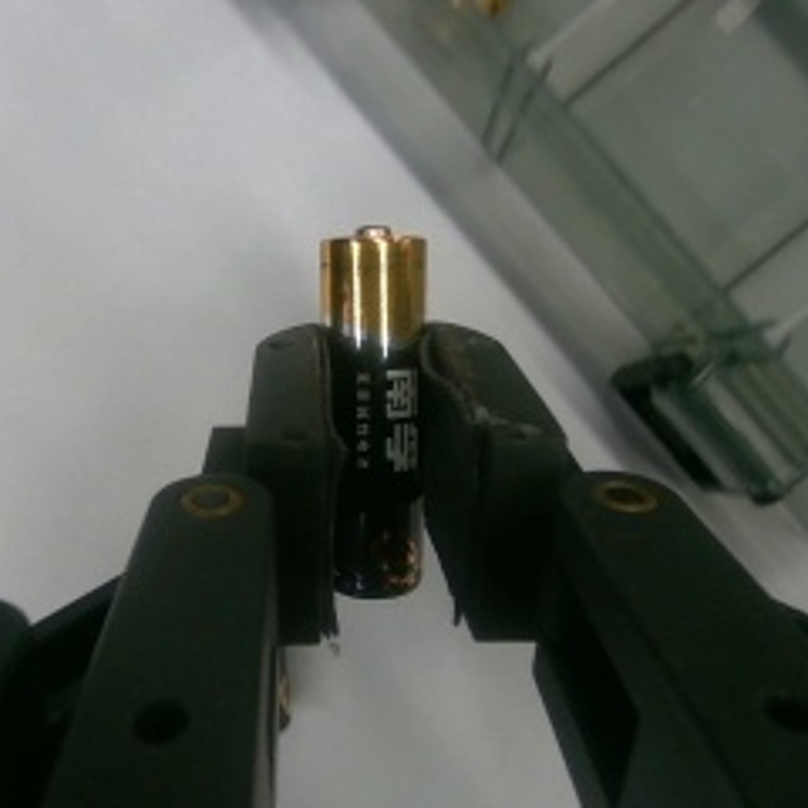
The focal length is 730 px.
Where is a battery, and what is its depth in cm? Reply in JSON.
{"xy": [372, 260], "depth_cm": 8.6}
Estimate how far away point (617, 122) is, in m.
0.136
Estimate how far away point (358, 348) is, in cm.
8.9
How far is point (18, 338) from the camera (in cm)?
14.6
